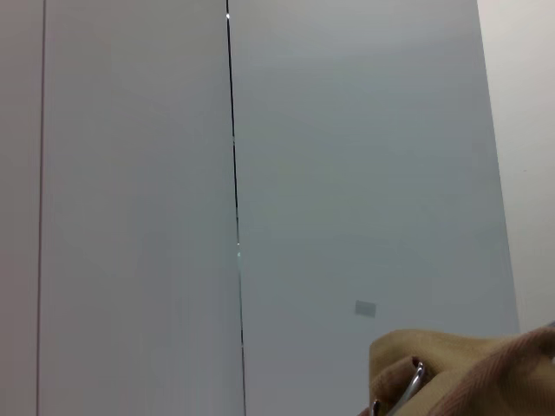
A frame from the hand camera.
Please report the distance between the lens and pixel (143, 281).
62.2 cm

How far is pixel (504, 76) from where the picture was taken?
79.2 cm

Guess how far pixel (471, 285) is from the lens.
76.1 cm

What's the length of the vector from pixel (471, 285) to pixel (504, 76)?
31.4 cm

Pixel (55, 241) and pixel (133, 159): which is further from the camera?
pixel (133, 159)

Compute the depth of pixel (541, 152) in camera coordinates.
76.6 cm

